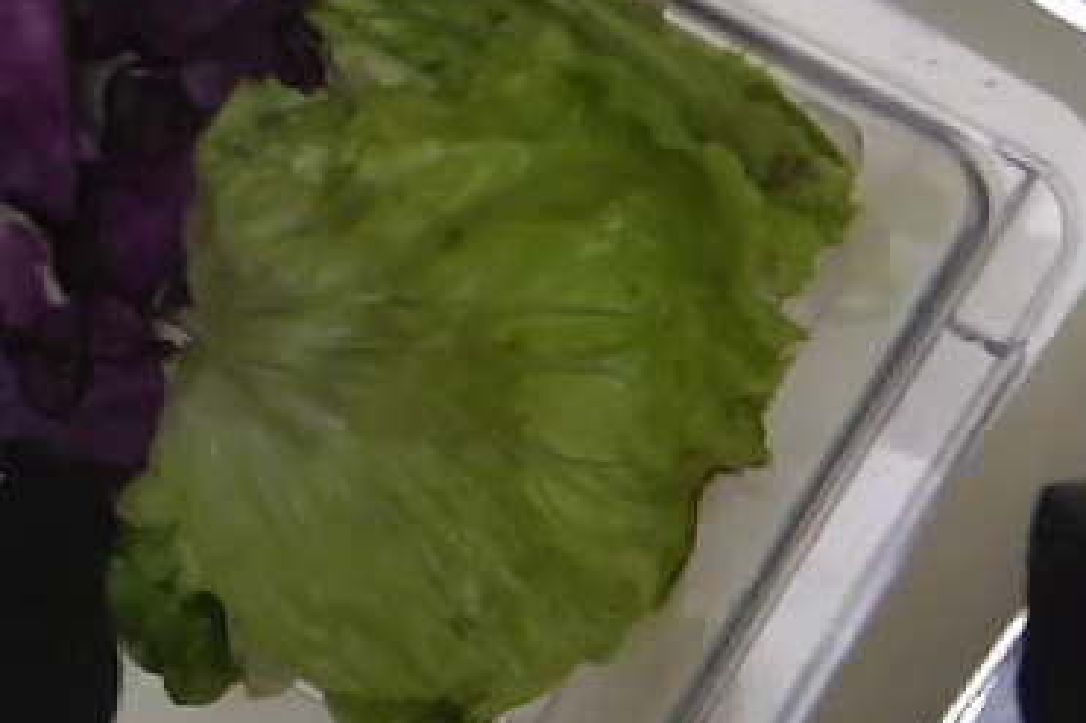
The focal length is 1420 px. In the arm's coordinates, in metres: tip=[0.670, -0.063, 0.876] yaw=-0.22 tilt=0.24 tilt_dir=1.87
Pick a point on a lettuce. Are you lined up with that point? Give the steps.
Lettuce: at (478, 390)
Spot straight below the gripper: (626, 359)
Offset right in the picture ≈ -0.018 m
Offset up in the picture ≈ -0.003 m
Picture right, in the arm's axes = (cos(yaw), sin(yaw)) = (cos(-0.22), sin(-0.22)) = (0.976, -0.218)
Picture up, in the arm's axes = (-sin(yaw), cos(yaw)) = (0.218, 0.976)
Move = offset right * picture right + offset up * picture up = -0.018 * (0.976, -0.218) + (-0.003) * (0.218, 0.976) = (-0.018, 0.001) m
New position = tip + move = (0.670, -0.063) + (-0.018, 0.001) = (0.652, -0.062) m
Distance to move = sqrt((-0.018)^2 + 0.001^2) = 0.018 m
Lined up (within 0.02 m)? 0.018 < 0.02, so yes
